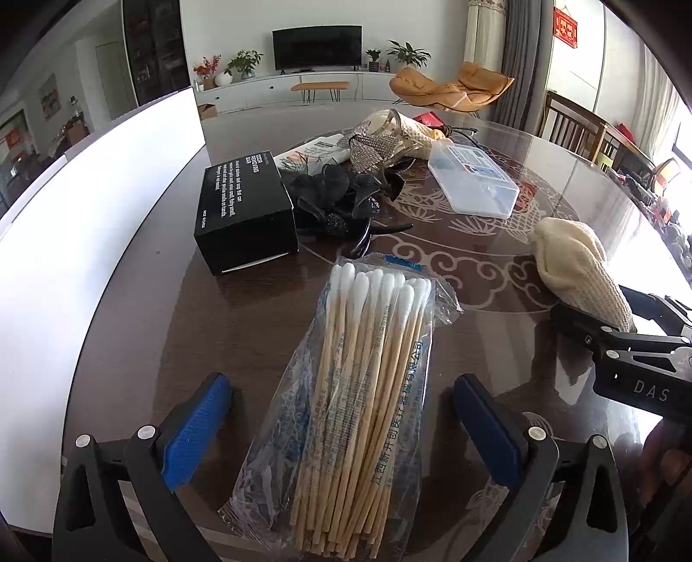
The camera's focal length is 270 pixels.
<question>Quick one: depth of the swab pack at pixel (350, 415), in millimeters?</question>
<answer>86 millimeters</answer>
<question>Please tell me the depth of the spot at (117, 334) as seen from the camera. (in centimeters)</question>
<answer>12.8 centimeters</answer>
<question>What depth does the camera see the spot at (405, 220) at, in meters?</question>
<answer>0.186 meters</answer>
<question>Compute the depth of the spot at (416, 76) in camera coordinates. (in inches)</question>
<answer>55.8 inches</answer>
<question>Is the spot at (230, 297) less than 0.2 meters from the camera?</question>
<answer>Yep</answer>
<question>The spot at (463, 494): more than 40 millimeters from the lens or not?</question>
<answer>Yep</answer>
